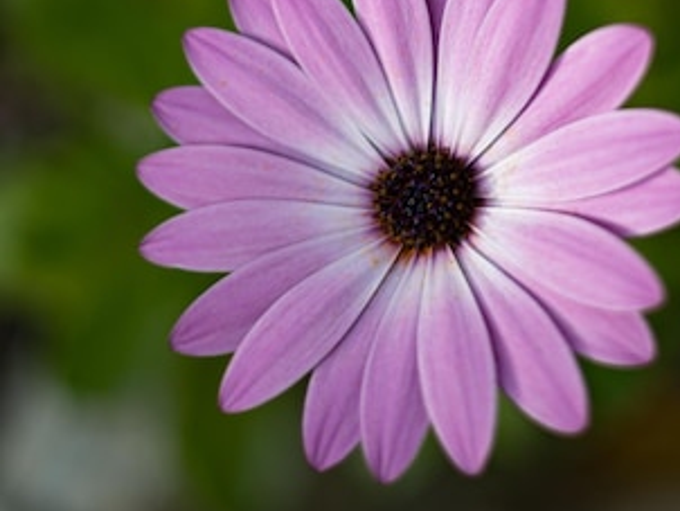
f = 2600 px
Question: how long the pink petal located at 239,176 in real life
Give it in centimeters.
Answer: 2.5 cm

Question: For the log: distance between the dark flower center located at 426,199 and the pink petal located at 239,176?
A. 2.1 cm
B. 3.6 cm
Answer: A. 2.1 cm

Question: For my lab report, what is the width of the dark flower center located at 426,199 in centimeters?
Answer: 1.2 cm

